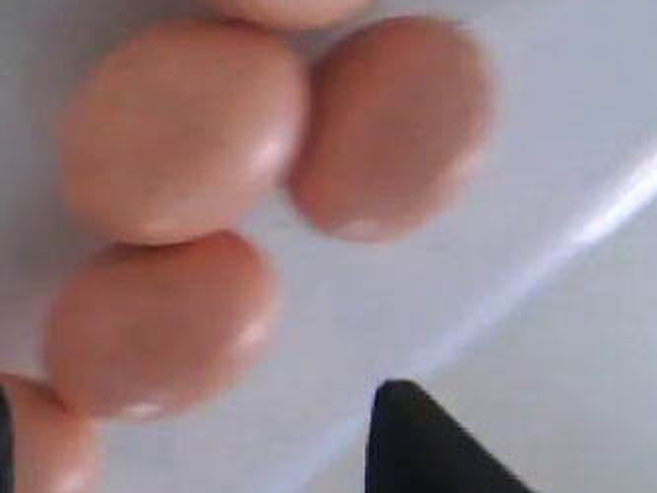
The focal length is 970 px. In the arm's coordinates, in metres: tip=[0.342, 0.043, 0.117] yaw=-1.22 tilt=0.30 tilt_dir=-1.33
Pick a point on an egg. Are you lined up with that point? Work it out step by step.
Egg: at (160, 322)
Going straight down, the gripper lands at: (69, 194)
Error right in the image ≈ 0.017 m
Error up in the image ≈ -0.027 m
Image right, in the arm's axes = (cos(yaw), sin(yaw)) = (cos(-1.22), sin(-1.22)) = (0.344, -0.939)
Image up, in the arm's axes = (-sin(yaw), cos(yaw)) = (0.939, 0.344)
Move = error right × image right + error up × image up = 0.017 × (0.344, -0.939) + (-0.027) × (0.939, 0.344) = (-0.020, -0.025) m
New position = tip + move = (0.342, 0.043) + (-0.020, -0.025) = (0.322, 0.018) m
Distance to move = √((-0.020)² + (-0.025)²) = 0.032 m
Lined up (within 0.02 m)? 0.032 ≥ 0.02, so no
